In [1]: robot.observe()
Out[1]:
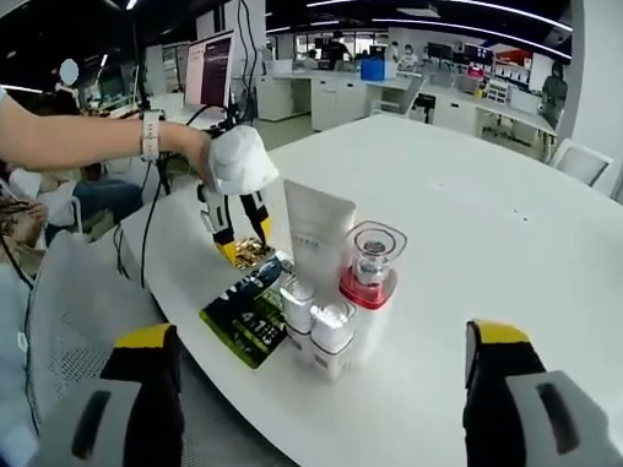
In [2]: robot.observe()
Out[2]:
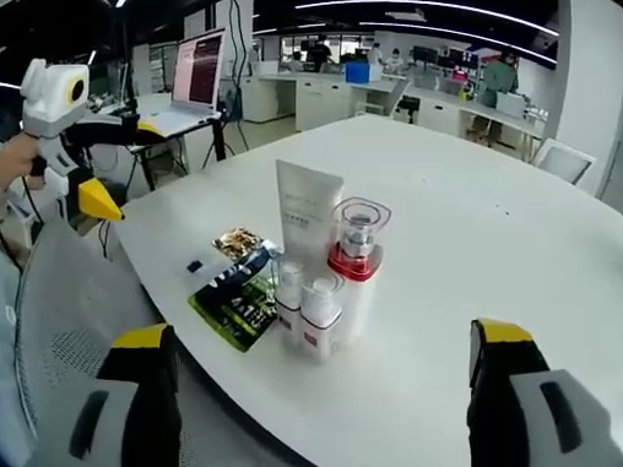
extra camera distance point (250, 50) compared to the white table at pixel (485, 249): 2.944m
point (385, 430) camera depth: 0.183m
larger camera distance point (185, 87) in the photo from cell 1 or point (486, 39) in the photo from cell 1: point (486, 39) in the photo from cell 1
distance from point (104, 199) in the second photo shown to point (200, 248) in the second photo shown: 0.226m
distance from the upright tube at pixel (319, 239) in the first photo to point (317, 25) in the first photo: 6.099m
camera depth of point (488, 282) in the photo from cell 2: 0.320m
